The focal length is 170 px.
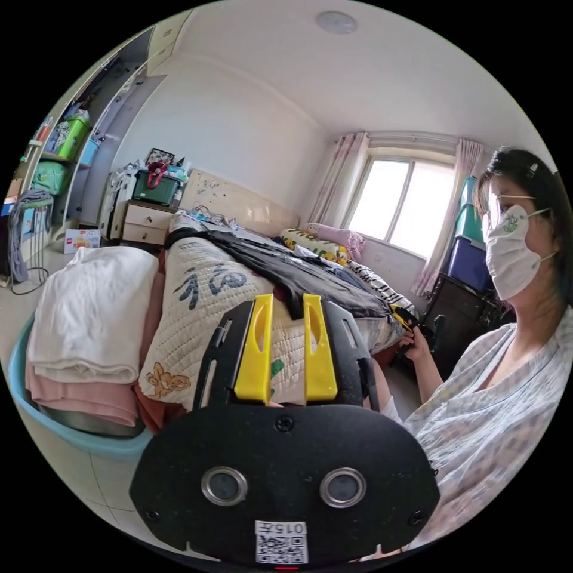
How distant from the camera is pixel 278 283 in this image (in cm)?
25.4

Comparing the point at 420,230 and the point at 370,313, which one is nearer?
the point at 370,313

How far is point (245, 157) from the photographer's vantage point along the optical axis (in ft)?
7.174

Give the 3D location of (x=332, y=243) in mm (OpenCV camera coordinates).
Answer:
(558, -619, 2046)

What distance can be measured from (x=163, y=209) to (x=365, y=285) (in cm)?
220.5

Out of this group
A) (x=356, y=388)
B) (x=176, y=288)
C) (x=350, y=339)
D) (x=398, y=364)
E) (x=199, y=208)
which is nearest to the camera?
(x=356, y=388)

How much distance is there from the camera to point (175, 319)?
178 mm

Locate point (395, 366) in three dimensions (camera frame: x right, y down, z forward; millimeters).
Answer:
(1132, 781, 1459)

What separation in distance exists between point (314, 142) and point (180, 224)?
3365 millimetres

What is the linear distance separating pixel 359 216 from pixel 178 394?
131.42 inches

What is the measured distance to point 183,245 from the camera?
0.431 meters

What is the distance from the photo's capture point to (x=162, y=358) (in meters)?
0.160

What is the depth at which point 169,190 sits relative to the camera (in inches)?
61.89

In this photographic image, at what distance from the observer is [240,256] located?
36.6 centimetres

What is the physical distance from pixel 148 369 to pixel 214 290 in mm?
142

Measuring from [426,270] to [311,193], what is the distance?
8.815 feet

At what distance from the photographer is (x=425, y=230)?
6.005 feet

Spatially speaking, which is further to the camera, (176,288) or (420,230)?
(420,230)

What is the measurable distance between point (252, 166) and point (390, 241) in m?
2.593

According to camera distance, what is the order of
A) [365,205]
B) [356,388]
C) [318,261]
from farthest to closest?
[365,205] → [318,261] → [356,388]

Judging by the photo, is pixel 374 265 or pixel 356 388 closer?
pixel 356 388

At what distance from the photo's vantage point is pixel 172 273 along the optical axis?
0.288 meters

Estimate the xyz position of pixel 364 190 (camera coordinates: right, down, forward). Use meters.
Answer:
(1.466, -1.957, 2.666)
